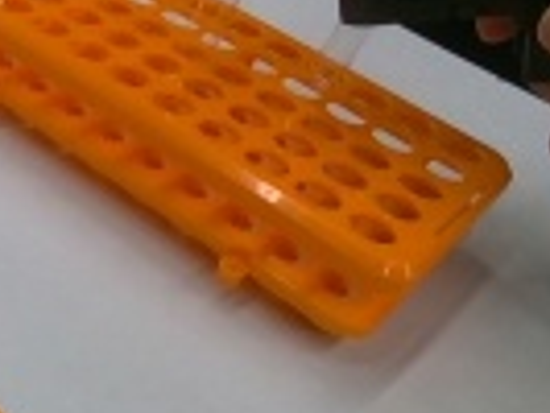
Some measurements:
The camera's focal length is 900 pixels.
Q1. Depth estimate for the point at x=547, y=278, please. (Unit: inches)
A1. About 17.4 in

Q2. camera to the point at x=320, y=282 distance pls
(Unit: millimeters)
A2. About 345 mm

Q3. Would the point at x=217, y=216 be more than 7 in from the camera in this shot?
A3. Yes

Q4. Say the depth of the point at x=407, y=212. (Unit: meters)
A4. About 0.359 m

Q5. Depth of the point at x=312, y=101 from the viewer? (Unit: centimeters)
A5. About 39.8 cm

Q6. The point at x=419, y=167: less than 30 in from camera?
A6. Yes

